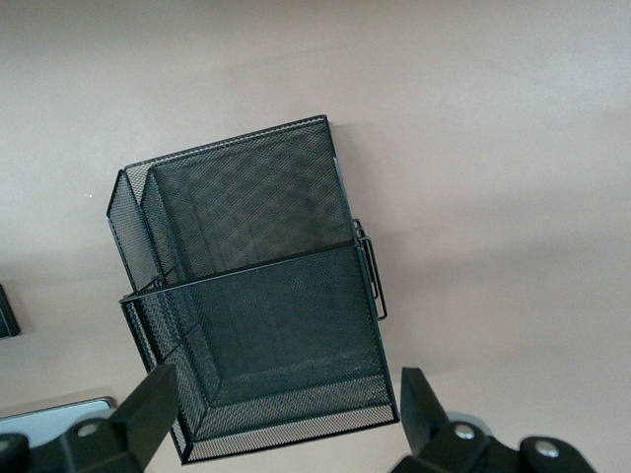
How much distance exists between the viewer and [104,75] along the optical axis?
19.12 inches

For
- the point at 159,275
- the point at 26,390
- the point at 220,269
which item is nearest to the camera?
the point at 159,275

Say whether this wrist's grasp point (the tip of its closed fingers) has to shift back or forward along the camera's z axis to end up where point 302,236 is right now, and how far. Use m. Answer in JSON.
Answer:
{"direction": "forward", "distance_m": 0.356}

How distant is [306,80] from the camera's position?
0.481 metres

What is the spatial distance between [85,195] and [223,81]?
245mm

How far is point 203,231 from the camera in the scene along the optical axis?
1.710ft

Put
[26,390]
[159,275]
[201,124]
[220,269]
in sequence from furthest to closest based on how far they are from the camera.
1. [26,390]
2. [220,269]
3. [201,124]
4. [159,275]

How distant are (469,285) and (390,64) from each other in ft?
1.024

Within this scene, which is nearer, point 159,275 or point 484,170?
point 159,275

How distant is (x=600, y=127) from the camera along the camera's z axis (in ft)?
1.583

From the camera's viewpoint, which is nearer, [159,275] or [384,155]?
[159,275]

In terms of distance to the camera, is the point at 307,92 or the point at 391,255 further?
the point at 391,255

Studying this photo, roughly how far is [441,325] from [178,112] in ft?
1.509

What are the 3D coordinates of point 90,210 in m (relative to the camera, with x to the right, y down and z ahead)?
(-0.313, -0.038, 0.520)

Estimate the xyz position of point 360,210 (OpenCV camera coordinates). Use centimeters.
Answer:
(5.7, -3.7, 51.2)

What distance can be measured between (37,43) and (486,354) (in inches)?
28.82

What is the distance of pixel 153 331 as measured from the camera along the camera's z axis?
41.8cm

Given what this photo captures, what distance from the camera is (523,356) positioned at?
0.548m

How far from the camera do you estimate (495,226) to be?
0.511 meters

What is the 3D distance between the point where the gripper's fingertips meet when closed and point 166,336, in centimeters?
32.8

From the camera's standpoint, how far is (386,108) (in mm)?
486

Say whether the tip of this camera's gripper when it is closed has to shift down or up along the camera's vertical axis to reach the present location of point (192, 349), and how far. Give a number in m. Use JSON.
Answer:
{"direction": "down", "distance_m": 0.087}

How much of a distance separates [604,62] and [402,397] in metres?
0.535

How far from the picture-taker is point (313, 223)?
51.6 cm

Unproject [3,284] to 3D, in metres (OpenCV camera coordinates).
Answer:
(-0.454, 0.067, 0.545)

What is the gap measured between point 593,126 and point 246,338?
54.0 centimetres

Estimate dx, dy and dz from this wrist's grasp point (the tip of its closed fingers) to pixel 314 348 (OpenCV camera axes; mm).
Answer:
(5, 98, 383)
